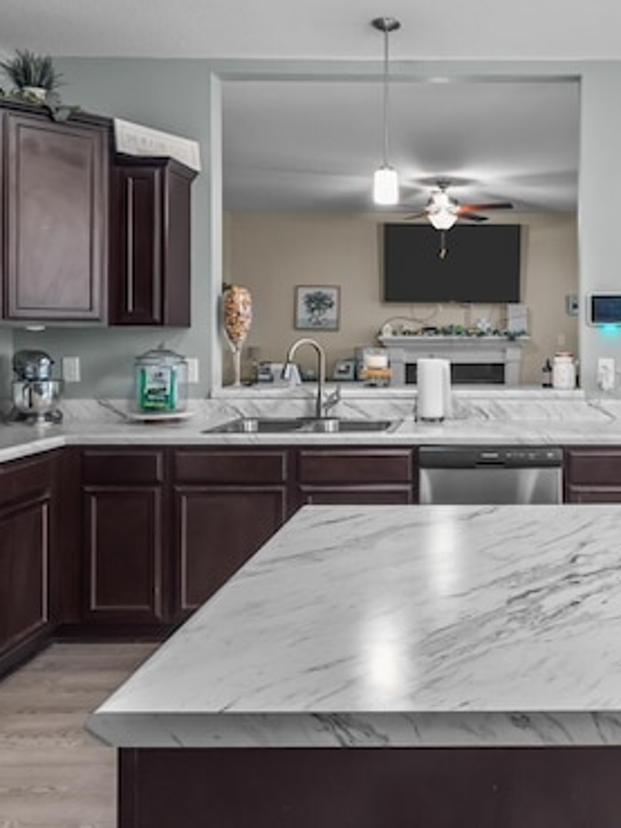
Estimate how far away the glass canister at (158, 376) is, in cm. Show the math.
Opposite edges: (162, 346), (162, 414)
Actual size ≈ 31.6 cm
Apparent size = 414 − 346 = 68 px
Focal length ≈ 820 px
Distance from the camera = focal length × actual size ÷ apparent size = 820 × 31.6 ÷ 68 = 381.1 cm
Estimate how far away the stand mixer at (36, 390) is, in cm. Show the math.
Opposite edges: (35, 350), (35, 422)
Actual size ≈ 32.7 cm
Apparent size = 422 − 350 = 72 px
Distance from the camera = focal length × actual size ÷ apparent size = 820 × 32.7 ÷ 72 = 372.4 cm
